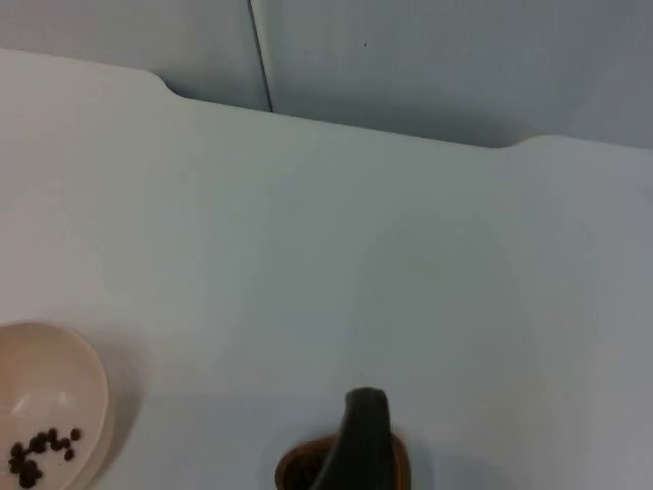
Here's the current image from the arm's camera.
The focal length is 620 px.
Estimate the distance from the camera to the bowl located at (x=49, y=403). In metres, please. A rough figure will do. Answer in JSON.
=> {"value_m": 0.51}
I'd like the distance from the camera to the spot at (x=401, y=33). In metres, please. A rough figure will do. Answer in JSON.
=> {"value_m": 0.55}
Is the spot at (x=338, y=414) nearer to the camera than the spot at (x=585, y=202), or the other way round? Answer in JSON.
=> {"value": "spot at (x=338, y=414)"}
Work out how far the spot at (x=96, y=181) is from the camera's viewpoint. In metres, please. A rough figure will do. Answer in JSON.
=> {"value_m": 0.63}
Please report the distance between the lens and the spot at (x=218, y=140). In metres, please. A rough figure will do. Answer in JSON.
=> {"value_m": 0.65}
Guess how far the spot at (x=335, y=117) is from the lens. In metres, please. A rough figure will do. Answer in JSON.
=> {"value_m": 0.67}
